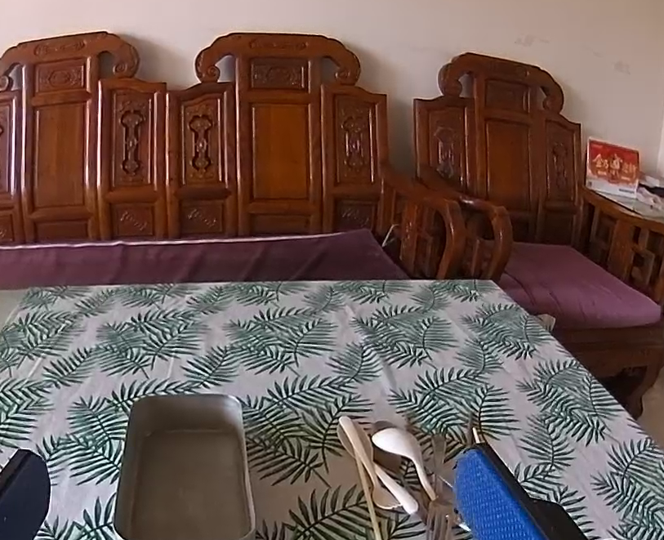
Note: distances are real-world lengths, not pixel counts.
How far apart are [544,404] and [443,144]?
1.174 metres

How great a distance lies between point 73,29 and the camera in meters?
1.358

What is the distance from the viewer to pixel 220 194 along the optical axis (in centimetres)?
152.8

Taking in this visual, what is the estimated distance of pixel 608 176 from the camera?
178.1cm

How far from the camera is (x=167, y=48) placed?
145.5cm

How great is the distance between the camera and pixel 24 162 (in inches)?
54.42

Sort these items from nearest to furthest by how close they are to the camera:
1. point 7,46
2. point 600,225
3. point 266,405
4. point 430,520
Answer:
point 430,520
point 266,405
point 7,46
point 600,225

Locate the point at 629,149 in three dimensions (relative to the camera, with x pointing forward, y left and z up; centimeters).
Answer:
(176.5, -123.4, 50.4)

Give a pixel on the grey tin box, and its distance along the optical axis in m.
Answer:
(184,483), 0.468 m

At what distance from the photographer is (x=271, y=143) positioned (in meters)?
1.541

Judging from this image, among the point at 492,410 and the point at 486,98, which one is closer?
the point at 492,410

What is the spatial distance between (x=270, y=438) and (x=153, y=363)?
229 mm

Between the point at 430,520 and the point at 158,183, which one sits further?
the point at 158,183

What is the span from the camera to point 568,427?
61.0 centimetres

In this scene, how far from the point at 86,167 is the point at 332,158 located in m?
0.784

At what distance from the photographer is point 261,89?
1512mm

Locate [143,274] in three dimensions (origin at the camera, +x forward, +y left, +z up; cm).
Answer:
(122.8, 48.3, -0.7)

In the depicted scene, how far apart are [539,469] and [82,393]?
58.9 centimetres
